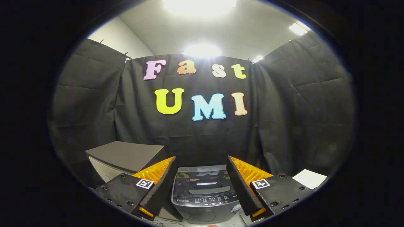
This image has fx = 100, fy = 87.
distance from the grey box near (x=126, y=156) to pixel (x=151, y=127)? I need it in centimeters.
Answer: ~70.5 cm.
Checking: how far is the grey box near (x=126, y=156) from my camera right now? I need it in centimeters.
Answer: ~32.6 cm.
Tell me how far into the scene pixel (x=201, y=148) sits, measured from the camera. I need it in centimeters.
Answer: ~105.7 cm.
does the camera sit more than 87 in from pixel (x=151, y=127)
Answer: No.
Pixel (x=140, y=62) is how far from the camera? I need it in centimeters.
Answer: ~98.8 cm.
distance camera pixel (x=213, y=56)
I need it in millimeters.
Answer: ~1209 mm.
